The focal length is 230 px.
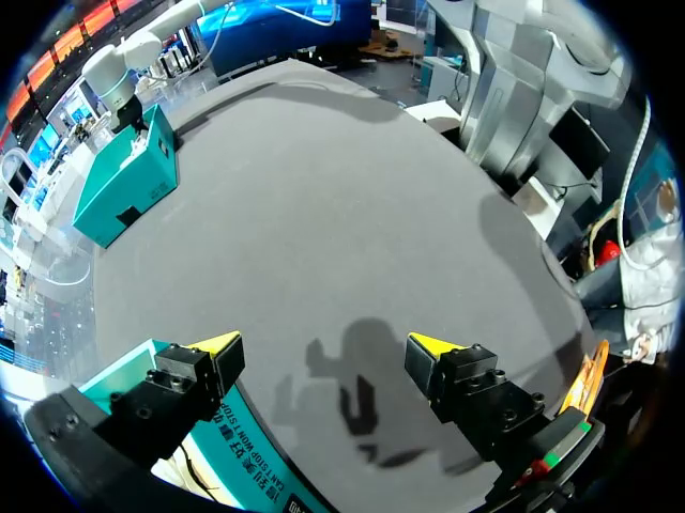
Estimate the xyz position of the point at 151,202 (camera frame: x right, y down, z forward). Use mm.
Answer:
(-446, -127, 409)

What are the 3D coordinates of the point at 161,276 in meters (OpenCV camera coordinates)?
(-0.332, 0.042, 0.341)

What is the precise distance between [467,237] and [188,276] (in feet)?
1.592

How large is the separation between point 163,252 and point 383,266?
0.419 m

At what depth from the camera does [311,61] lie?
2331 millimetres

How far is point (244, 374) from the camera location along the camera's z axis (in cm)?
27.0

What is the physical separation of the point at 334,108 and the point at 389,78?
2.539 metres

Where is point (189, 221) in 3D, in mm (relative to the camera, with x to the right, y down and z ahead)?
(-290, -66, 387)

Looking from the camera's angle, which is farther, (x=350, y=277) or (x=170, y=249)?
(x=170, y=249)

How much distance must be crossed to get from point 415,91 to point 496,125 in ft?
6.985

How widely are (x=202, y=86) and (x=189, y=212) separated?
418.8 cm

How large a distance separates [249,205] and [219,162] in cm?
18.1

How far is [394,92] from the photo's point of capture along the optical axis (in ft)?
6.416

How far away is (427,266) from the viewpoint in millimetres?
322

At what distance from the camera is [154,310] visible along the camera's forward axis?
0.313 m

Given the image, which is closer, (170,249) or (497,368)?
(497,368)

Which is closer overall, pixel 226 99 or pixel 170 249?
pixel 170 249

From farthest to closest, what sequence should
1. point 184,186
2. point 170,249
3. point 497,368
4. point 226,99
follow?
point 226,99 > point 184,186 > point 170,249 > point 497,368

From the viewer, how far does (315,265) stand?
13.16 inches

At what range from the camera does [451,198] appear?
371mm

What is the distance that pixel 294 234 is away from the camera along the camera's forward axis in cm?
35.8

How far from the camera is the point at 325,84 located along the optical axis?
59.0 centimetres

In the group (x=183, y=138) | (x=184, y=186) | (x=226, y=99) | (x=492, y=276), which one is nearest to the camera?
(x=492, y=276)
